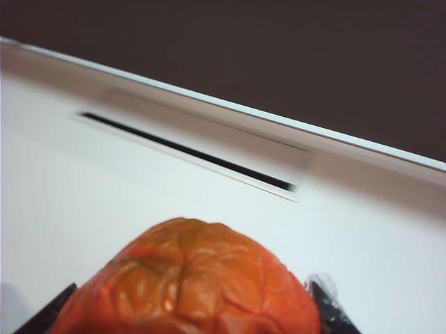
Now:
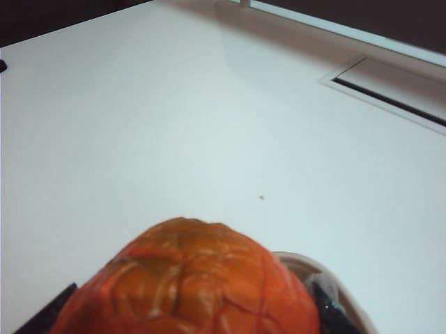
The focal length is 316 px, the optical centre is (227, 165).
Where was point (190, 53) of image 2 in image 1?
out of view
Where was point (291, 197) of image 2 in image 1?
[9, 223]
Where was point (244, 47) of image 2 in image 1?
[11, 91]
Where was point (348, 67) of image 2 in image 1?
[99, 101]
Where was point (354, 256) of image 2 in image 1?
[45, 257]
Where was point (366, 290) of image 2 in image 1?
[45, 279]
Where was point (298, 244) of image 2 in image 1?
[3, 259]
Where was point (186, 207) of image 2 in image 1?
out of view
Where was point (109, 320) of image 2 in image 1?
on the gripper
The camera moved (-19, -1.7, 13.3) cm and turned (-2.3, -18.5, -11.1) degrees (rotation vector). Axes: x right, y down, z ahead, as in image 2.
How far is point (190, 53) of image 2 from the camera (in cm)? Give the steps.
In image 1: out of view, so can't triangulate
Depth ≈ 53.6 cm
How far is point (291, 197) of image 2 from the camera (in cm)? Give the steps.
In image 1: (9, 223)
Lens distortion: small
Corrected for the turn = (9, 223) rotated by (2.3, 18.5, 11.1) degrees = (131, 175)
Shift in x = 131 - 291 = -160 px
Pixels from centre = 131 - 227 = -96 px
Depth = (focal length · move right - pixels from centre · move ahead) / shift = (316 · (-19) - (-96) · 13.3) / (-160) = (-6004 - (-1276.8)) / (-160) = -4727.2 / (-160) = 29.5 cm
